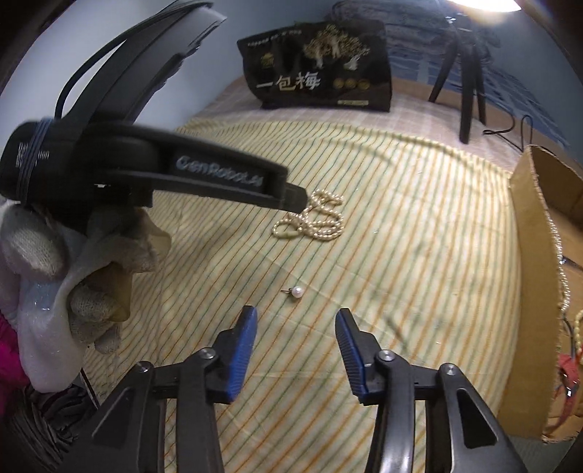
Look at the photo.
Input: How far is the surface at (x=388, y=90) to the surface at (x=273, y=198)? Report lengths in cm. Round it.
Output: ~30 cm
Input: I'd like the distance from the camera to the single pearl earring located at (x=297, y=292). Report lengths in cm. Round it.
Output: ~16 cm
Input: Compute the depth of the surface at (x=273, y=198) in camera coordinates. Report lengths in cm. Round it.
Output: ~9 cm
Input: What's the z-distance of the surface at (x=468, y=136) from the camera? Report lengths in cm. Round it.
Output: ~21 cm
